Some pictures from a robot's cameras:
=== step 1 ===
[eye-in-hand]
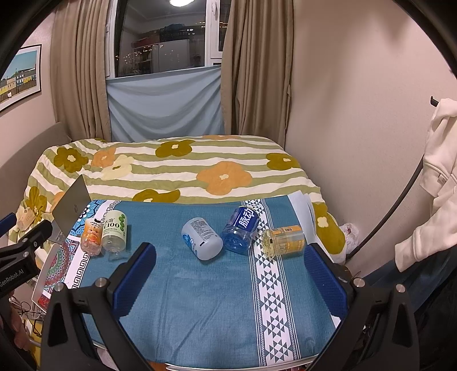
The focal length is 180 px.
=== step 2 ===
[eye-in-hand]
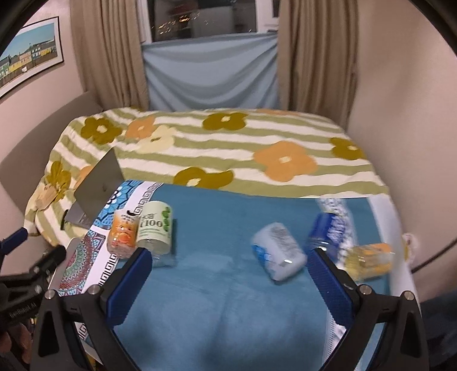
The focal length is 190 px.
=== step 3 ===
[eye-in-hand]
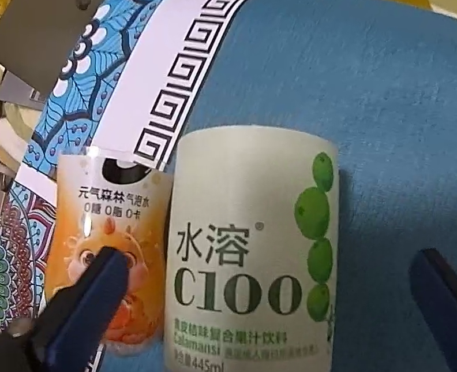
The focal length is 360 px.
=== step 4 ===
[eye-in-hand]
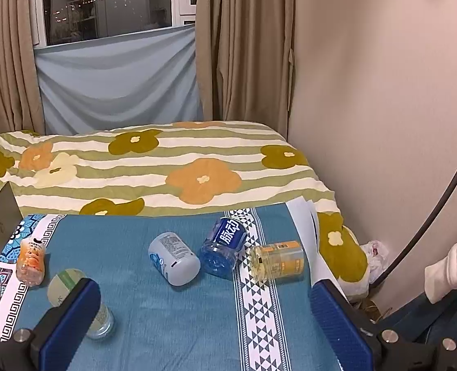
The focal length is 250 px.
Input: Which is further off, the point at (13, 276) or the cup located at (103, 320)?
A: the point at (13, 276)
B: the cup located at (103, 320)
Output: A
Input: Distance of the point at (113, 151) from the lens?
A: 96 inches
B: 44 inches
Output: B
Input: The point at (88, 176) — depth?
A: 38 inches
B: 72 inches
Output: A
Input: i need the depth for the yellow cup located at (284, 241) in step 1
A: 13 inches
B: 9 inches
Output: A
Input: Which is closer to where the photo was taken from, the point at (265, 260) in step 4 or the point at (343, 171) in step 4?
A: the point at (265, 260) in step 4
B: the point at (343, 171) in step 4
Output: A
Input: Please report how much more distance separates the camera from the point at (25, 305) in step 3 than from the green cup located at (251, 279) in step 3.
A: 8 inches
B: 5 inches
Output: B
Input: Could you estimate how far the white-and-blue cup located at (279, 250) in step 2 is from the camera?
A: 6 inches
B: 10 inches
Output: B
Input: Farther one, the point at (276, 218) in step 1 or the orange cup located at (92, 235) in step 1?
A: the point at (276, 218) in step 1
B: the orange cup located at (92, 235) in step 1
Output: A
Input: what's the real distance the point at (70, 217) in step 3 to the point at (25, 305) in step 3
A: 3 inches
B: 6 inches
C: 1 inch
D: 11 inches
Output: B
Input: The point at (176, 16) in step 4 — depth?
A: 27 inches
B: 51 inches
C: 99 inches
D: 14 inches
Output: B
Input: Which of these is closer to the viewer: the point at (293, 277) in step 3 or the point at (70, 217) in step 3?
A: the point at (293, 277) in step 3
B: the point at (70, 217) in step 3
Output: A
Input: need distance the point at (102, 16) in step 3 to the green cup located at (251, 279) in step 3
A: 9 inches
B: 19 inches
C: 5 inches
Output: A
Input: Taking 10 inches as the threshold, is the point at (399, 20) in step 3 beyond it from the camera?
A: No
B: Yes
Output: A
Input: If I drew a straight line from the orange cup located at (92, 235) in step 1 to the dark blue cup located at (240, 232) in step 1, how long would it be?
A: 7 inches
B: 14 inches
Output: B
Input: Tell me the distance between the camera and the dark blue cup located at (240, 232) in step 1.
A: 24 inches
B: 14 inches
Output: B
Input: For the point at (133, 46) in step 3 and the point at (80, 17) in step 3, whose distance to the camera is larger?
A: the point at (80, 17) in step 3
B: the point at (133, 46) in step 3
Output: A
